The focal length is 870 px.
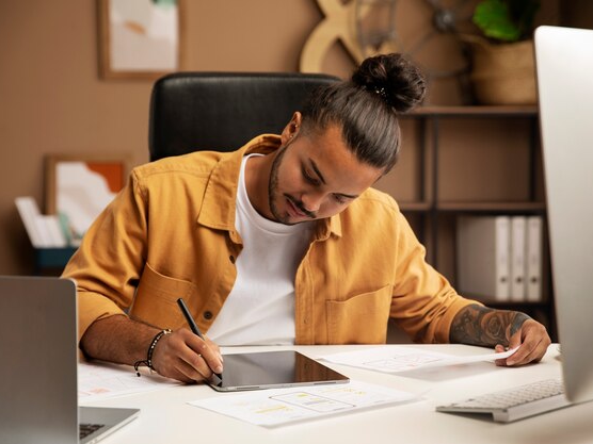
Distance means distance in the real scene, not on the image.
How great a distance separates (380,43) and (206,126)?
1827 mm

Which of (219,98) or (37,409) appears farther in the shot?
(219,98)

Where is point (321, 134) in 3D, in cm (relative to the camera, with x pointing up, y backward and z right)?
(15, -152, 4)

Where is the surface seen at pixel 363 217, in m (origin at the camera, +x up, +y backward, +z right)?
(0.01, -1.72, 0.13)

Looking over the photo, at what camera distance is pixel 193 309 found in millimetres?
1630

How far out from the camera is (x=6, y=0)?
340 centimetres

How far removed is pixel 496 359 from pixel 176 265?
62 centimetres

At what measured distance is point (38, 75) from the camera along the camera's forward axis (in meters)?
3.42

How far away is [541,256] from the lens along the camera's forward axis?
331cm

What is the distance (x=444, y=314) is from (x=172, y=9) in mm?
2172

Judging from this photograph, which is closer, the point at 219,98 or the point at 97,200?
the point at 219,98

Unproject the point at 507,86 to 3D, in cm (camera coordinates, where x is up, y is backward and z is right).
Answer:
(52, -332, 80)

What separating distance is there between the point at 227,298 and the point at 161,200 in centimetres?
22

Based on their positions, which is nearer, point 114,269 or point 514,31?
point 114,269

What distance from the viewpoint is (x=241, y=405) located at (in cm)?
102

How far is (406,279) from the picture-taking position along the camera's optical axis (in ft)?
5.70

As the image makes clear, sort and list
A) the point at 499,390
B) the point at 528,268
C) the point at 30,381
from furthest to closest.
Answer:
1. the point at 528,268
2. the point at 499,390
3. the point at 30,381

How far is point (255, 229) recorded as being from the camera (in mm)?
1653

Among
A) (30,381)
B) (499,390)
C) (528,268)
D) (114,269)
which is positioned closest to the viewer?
(30,381)

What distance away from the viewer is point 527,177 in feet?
11.8

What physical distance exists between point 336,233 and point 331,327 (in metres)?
0.18

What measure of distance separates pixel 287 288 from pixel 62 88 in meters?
2.11

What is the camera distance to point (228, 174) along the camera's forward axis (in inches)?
65.4
